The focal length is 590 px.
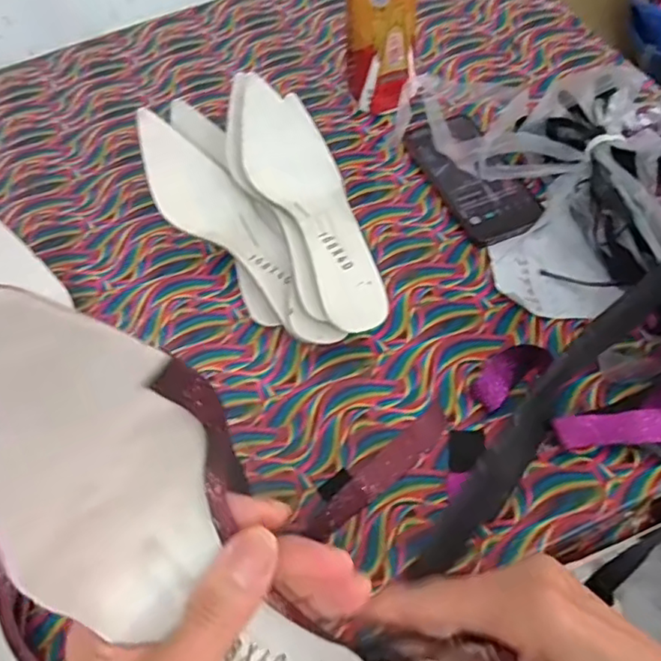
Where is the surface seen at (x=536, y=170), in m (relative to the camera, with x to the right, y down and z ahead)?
(0.189, -0.147, 0.541)

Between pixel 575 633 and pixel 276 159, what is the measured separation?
43.4 centimetres

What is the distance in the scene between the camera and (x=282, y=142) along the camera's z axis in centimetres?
54.1

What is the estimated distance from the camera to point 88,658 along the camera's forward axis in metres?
0.205

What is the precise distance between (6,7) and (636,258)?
770 millimetres

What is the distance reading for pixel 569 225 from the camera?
0.535 meters

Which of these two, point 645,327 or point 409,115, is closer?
point 645,327

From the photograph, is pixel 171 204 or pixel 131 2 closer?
pixel 171 204

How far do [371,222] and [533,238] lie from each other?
0.149 metres

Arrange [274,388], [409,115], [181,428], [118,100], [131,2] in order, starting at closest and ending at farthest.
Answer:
[181,428], [274,388], [409,115], [118,100], [131,2]

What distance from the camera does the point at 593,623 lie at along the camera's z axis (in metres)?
0.245

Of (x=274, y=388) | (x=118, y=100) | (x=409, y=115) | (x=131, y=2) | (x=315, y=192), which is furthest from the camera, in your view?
(x=131, y=2)

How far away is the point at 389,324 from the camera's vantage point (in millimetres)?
501

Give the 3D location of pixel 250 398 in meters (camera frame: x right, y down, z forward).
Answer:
(-0.064, 0.054, 0.473)

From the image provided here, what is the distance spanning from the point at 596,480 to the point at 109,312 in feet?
1.383

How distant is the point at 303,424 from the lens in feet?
1.513

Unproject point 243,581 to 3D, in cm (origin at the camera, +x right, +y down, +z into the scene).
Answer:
(-3.1, 9.1, 21.4)

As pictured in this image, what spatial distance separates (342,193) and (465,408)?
0.223 metres

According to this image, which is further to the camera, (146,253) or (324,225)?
(146,253)

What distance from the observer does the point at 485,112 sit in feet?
2.124

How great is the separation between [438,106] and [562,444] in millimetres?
396

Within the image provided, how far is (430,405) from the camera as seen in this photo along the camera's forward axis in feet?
1.512

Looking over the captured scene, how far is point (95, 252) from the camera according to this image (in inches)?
22.46
